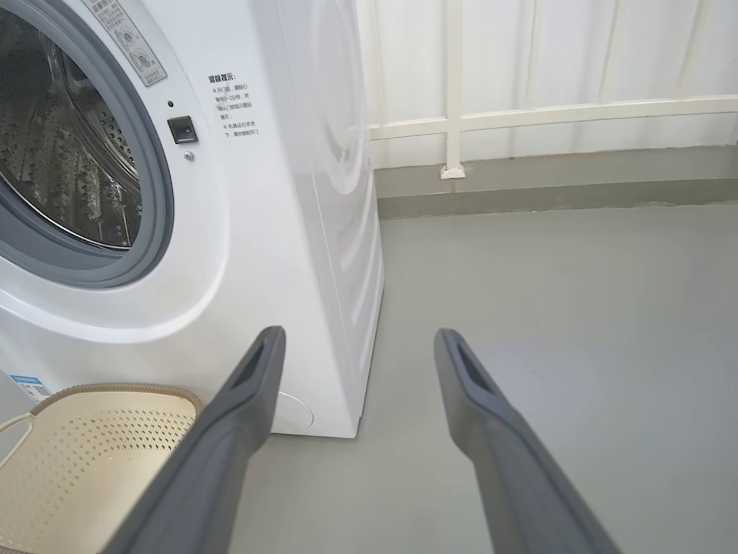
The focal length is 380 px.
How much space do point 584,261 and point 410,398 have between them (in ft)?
1.63

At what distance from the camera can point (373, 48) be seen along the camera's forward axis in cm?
90.2

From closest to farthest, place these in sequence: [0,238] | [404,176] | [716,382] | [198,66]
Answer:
[198,66] → [0,238] → [716,382] → [404,176]

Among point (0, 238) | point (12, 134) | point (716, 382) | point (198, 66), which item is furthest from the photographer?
point (716, 382)

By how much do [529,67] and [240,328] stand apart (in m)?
0.92

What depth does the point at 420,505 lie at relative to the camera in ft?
1.53

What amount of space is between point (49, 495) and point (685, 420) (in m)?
0.88

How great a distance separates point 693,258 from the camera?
772 mm

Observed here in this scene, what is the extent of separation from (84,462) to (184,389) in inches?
9.27

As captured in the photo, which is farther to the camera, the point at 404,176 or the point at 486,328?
the point at 404,176

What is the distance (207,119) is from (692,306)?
0.81 meters

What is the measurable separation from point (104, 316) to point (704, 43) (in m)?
1.32

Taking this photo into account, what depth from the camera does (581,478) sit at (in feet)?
1.53

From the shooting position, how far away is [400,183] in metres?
1.07

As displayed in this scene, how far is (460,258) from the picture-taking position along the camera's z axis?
34.63 inches

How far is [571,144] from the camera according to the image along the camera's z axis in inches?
42.51

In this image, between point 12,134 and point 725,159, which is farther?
point 725,159

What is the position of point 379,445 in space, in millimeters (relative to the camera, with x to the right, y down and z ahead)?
(14, 239, 536)

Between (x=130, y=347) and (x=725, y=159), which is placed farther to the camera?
(x=725, y=159)

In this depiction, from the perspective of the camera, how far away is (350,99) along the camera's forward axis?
1.546 feet

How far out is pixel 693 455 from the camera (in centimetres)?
47.2

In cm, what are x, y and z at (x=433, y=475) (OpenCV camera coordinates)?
(8.4, 25.8, 49.5)

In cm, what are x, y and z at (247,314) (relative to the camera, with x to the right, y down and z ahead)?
(-13.2, 4.1, 40.5)
